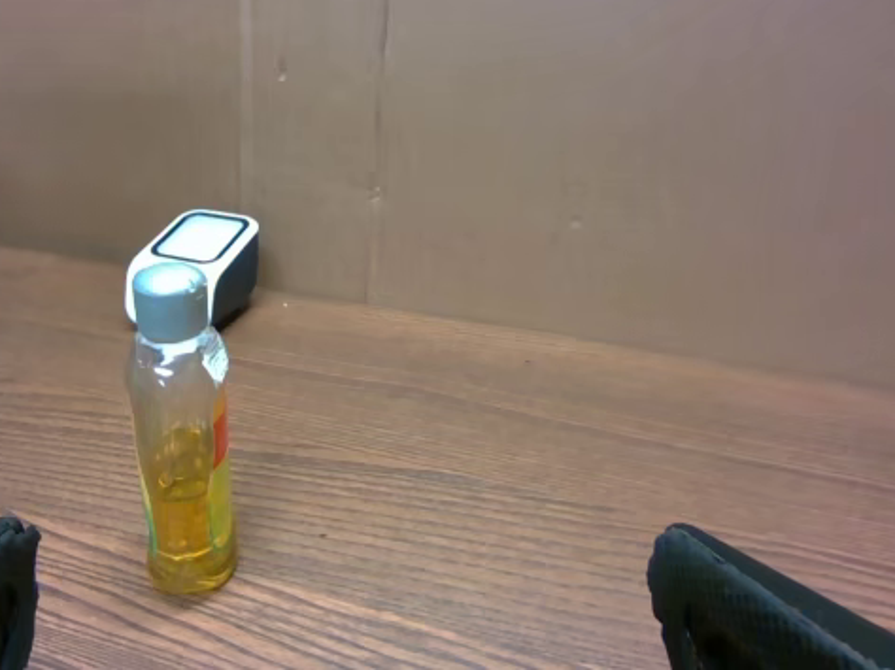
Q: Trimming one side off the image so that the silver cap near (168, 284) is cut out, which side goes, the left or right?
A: Left.
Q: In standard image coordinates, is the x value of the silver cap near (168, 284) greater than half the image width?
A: No.
